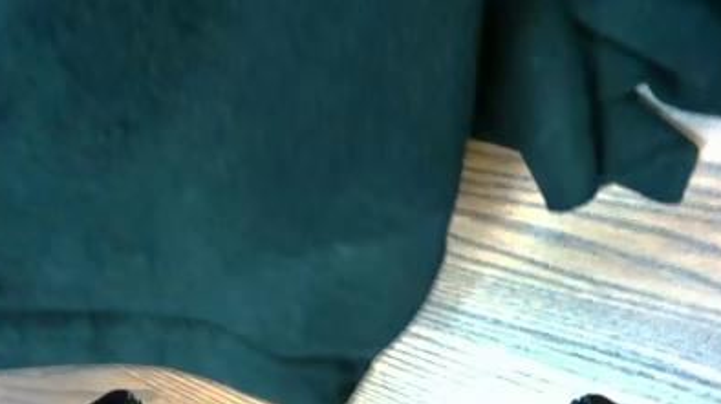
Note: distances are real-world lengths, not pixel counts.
| Euclidean distance the point at [703, 265] to the point at [529, 15] | 0.09 m |
| nearer of the point at [716, 309] and the point at [182, 392] | the point at [716, 309] |
| camera range to the point at [529, 15] | 0.16 m |
| the point at [703, 265] range from camera | 0.17 m |
| 3D distance between the point at [182, 392] and the point at [602, 282] | 0.21 m |
| distance between the point at [462, 342] and the point at [716, 309] | 0.08 m |
| measured depth of the point at [557, 355] | 0.20 m |
| the point at [462, 342] depth (from camera) | 0.21 m |
